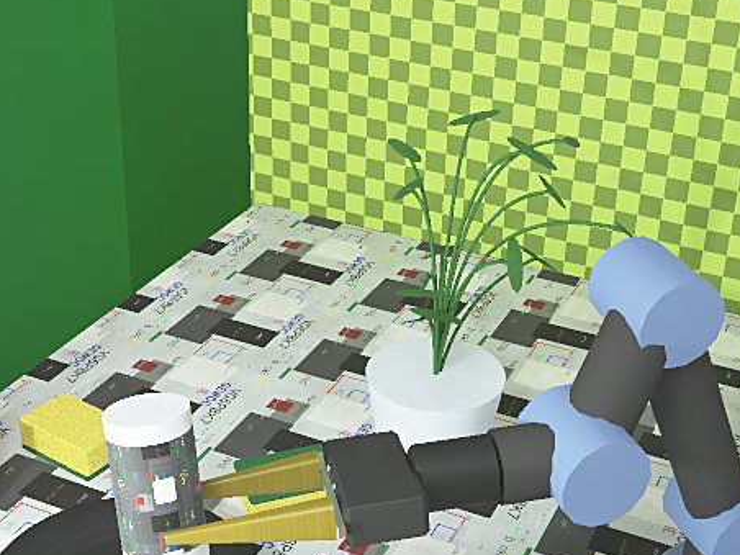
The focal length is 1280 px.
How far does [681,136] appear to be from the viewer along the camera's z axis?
1686 mm

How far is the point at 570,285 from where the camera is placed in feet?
5.961

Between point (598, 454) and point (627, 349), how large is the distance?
93 mm

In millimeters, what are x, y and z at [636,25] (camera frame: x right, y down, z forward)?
(343, -325, 1650)

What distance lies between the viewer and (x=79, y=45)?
219.8 centimetres

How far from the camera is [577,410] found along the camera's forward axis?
1.004 meters

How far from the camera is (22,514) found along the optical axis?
134.0cm

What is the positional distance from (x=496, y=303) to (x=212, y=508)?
570 millimetres

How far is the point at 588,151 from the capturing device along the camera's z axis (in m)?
1.752

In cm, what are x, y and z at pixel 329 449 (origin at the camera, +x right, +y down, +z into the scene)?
(-3.2, 13.7, 102.8)

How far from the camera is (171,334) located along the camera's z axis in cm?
166.7

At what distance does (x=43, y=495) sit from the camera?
4.492 feet

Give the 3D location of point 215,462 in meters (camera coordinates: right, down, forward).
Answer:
(-0.171, 0.205, 1.428)

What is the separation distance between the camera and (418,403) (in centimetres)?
130.3
